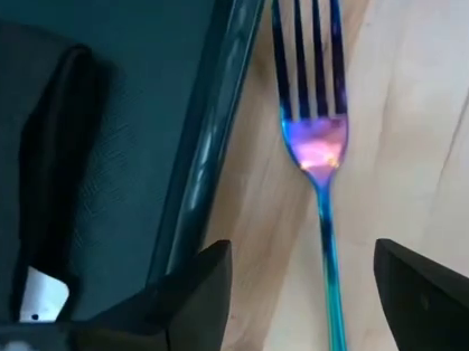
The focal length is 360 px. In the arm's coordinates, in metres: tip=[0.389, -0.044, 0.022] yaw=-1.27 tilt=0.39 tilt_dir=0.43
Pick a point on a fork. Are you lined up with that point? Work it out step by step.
Fork: at (313, 134)
Where the gripper would land: (305, 247)
Gap right in the image ≈ 0.003 m
Gap up in the image ≈ 0.041 m
Image right, in the arm's axes = (cos(yaw), sin(yaw)) = (cos(-1.27), sin(-1.27)) = (0.296, -0.955)
Image up, in the arm's axes = (-sin(yaw), cos(yaw)) = (0.955, 0.296)
Move = gap right · image right + gap up · image up = 0.003 · (0.296, -0.955) + 0.041 · (0.955, 0.296) = (0.040, 0.009) m
New position = tip + move = (0.389, -0.044) + (0.040, 0.009) = (0.429, -0.035) m
Length of the move = √(0.040² + 0.009²) = 0.041 m
Lined up (within 0.02 m)? 0.041 ≥ 0.02, so no
